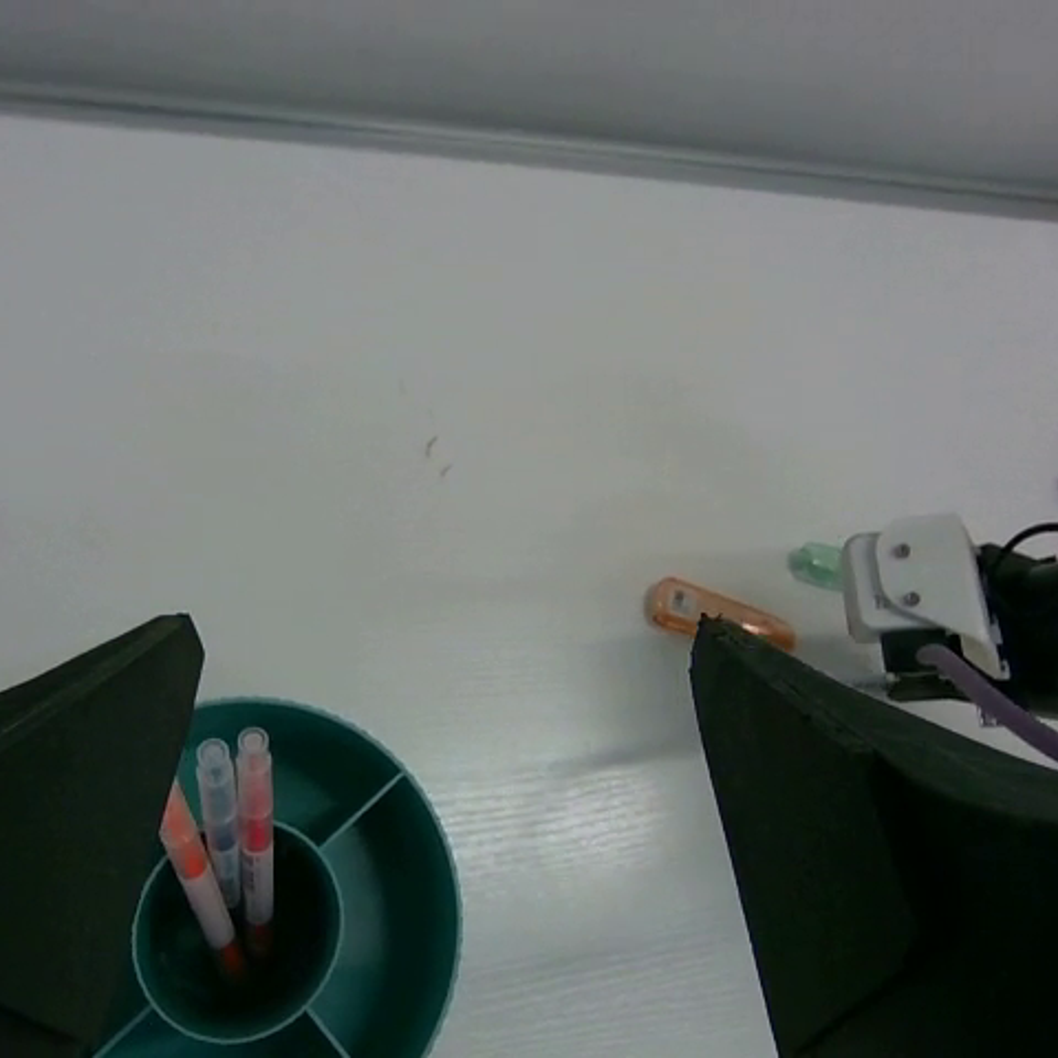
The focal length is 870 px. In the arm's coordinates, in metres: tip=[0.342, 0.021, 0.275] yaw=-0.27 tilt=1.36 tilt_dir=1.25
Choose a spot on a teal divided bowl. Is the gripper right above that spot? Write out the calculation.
Teal divided bowl: at (358, 979)
Where the gripper would land: (333, 823)
Gap right in the image: about 0.014 m
Gap up in the image: about -0.052 m
Image right, in the arm's axes = (cos(yaw), sin(yaw)) = (cos(-0.27), sin(-0.27)) = (0.964, -0.267)
Image up, in the arm's axes = (-sin(yaw), cos(yaw)) = (0.267, 0.964)
Move = gap right * image right + gap up * image up = 0.014 * (0.964, -0.267) + (-0.052) * (0.267, 0.964) = (0.000, -0.054) m
Target = tip + move = (0.342, 0.021) + (0.000, -0.054) = (0.342, -0.033) m
Length of the move = sqrt(0.000^2 + (-0.054)^2) = 0.054 m
Lined up (within 0.02 m)? 0.054 >= 0.02, so no
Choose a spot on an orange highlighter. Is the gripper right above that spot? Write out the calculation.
Orange highlighter: at (675, 600)
Where the gripper would land: (333, 823)
Gap right in the image: about 0.179 m
Gap up in the image: about 0.128 m
Image right, in the arm's axes = (cos(yaw), sin(yaw)) = (cos(-0.27), sin(-0.27)) = (0.964, -0.267)
Image up, in the arm's axes = (-sin(yaw), cos(yaw)) = (0.267, 0.964)
Move = gap right * image right + gap up * image up = 0.179 * (0.964, -0.267) + 0.128 * (0.267, 0.964) = (0.207, 0.076) m
Target = tip + move = (0.342, 0.021) + (0.207, 0.076) = (0.549, 0.097) m
Length of the move = sqrt(0.207^2 + 0.076^2) = 0.221 m
Lined up (within 0.02 m)? 0.221 >= 0.02, so no
